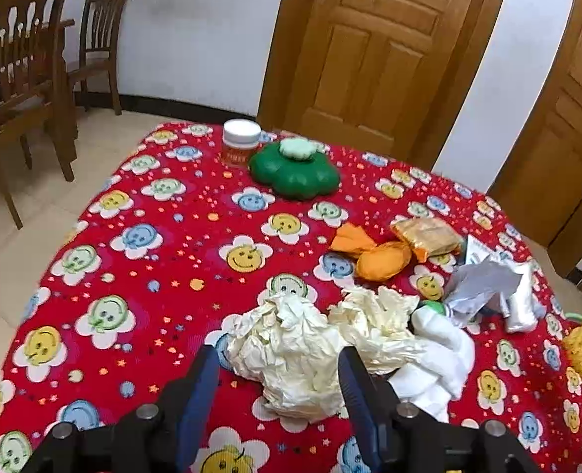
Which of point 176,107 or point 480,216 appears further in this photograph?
point 176,107

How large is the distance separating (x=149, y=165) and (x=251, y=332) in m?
0.236

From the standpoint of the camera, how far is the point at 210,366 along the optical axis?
0.328 feet

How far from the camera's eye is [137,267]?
0.647 ft

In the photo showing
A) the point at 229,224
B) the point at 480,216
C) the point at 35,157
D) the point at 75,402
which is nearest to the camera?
the point at 75,402

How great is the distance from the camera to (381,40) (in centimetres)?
133.2

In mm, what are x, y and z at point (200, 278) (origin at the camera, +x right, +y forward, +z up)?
(-62, 203, -28)

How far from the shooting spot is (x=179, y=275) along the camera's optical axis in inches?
7.89

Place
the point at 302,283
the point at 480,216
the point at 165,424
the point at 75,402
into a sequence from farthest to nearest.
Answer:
the point at 480,216 > the point at 302,283 > the point at 75,402 > the point at 165,424

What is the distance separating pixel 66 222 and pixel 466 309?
4.095ft

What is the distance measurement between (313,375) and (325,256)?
12.4 centimetres

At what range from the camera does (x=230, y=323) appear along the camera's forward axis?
0.597 feet

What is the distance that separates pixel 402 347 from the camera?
0.506 ft

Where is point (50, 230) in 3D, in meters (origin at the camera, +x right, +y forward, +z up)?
(-0.907, 0.896, 0.057)

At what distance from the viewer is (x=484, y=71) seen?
1077 millimetres

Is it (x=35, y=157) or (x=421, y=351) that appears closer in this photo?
(x=421, y=351)

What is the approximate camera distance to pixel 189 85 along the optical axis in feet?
5.122

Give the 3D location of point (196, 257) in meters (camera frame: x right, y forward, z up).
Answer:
(-0.069, 0.216, -0.014)

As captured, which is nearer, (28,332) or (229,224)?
(28,332)

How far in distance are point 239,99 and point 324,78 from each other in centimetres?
48.1

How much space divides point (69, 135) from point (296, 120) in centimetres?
126.0

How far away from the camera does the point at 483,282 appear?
0.665ft

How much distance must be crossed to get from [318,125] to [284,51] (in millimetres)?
513
